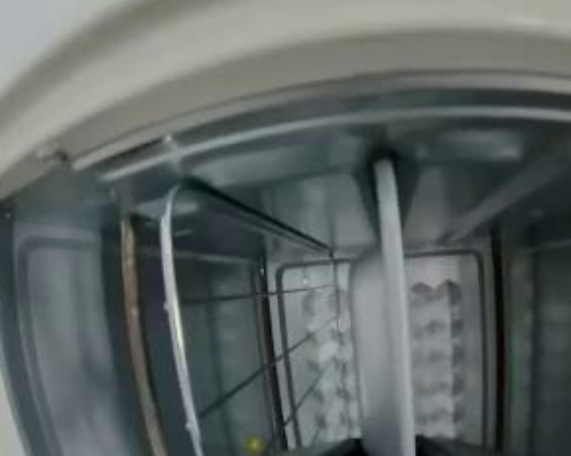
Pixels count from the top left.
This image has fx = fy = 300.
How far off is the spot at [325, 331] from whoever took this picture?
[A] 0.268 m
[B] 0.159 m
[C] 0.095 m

A

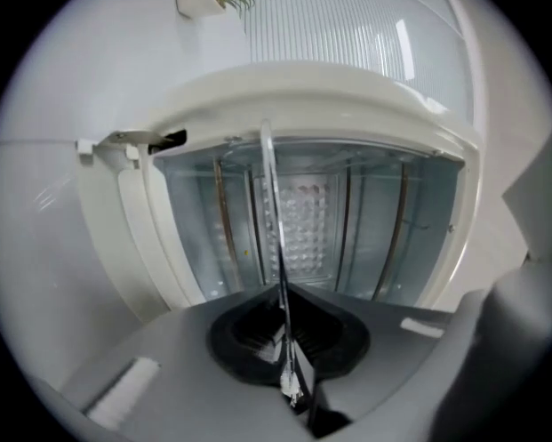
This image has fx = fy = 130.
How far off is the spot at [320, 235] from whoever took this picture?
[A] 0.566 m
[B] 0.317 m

B

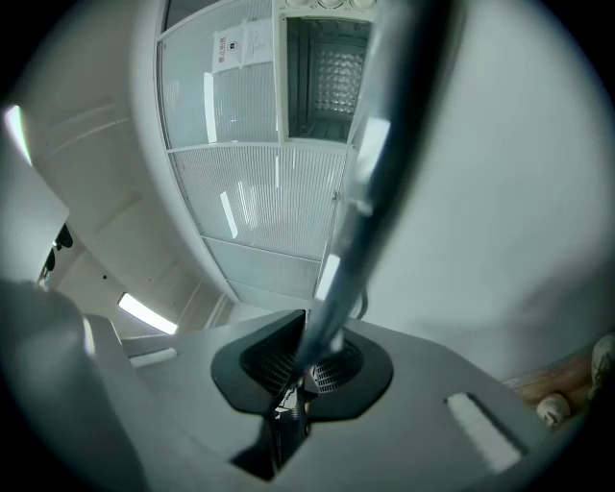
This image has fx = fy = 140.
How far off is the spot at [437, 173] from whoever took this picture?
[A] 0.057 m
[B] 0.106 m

B

